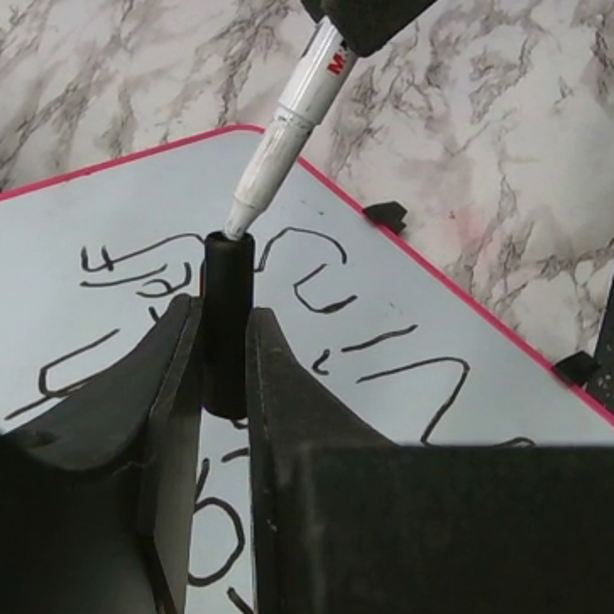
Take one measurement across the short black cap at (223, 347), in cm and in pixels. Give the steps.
Physical size ≈ 4.1 cm
Edges: (220, 416), (230, 239)
Size in pixels = sqrt((230 - 220)^2 + (416 - 239)^2) = 177 px
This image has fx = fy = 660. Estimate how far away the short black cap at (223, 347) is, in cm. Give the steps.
Depth = focal length * physical size / size in pixels = 660 * 4.1 / 177 = 15.3 cm
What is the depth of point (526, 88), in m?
0.494
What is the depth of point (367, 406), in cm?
33.0
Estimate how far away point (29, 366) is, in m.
0.323
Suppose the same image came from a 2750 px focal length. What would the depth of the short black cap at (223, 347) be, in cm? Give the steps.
Depth = focal length * physical size / size in pixels = 2750 * 4.1 / 177 = 63.7 cm
